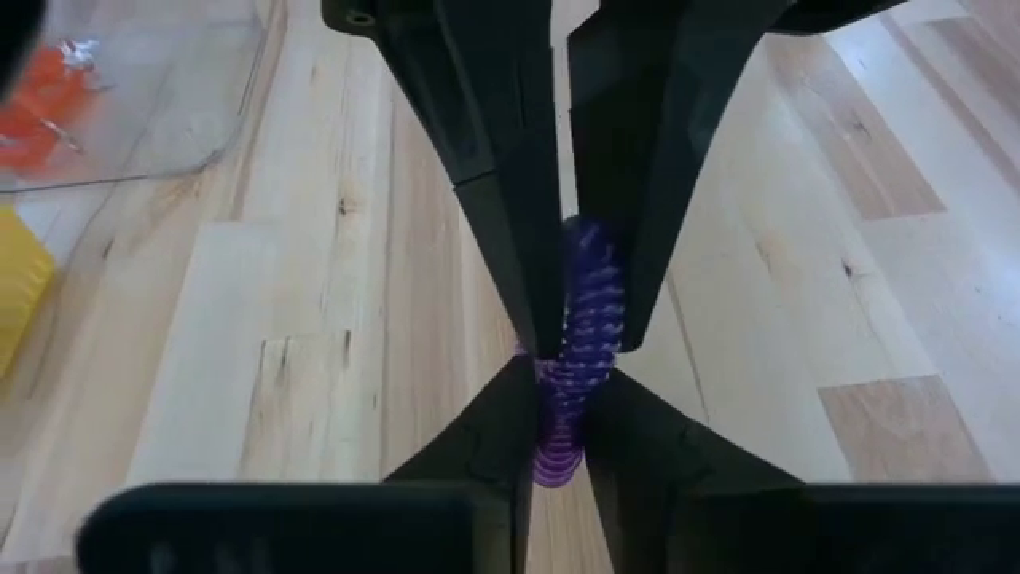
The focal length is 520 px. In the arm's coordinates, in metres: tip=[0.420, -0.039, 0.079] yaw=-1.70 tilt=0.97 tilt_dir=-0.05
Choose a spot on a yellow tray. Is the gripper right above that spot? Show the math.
Yellow tray: pixel (26, 260)
Going straight down, the gripper lands at: (561, 382)
Error right in the picture ≈ -0.237 m
Error up in the picture ≈ 0.097 m
Picture right, in the arm's axes = (cos(yaw), sin(yaw)) = (cos(-1.70), sin(-1.70)) = (-0.129, -0.992)
Picture up, in the arm's axes = (-sin(yaw), cos(yaw)) = (0.992, -0.129)
Move = error right × picture right + error up × picture up = -0.237 × (-0.129, -0.992) + 0.097 × (0.992, -0.129) = (0.127, 0.223) m
New position = tip + move = (0.420, -0.039) + (0.127, 0.223) = (0.547, 0.184) m
Length of the move = √(0.127² + 0.223²) = 0.257 m
Lined up (within 0.02 m)? 0.257 ≥ 0.02, so no
